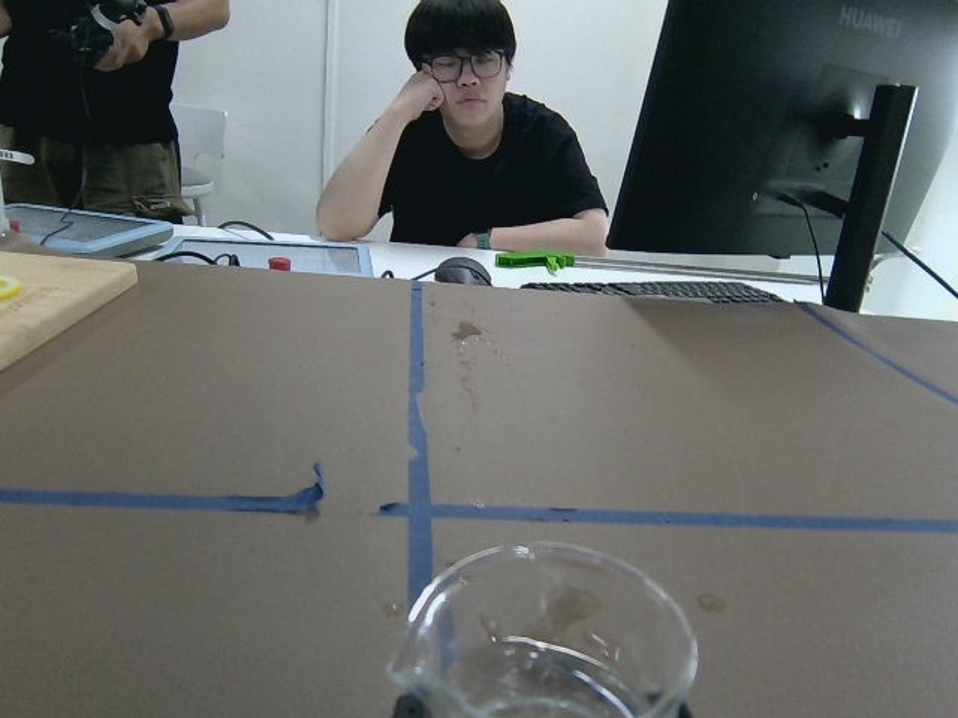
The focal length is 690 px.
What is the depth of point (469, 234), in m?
1.404
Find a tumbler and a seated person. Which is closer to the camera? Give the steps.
Tumbler: pixel (548, 642), depth ≈ 21.5 cm
Seated person: pixel (464, 142), depth ≈ 134.9 cm
Compare the depths: 21.5 < 134.9
Answer: tumbler
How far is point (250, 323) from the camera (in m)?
0.517
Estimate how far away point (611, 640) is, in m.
0.221
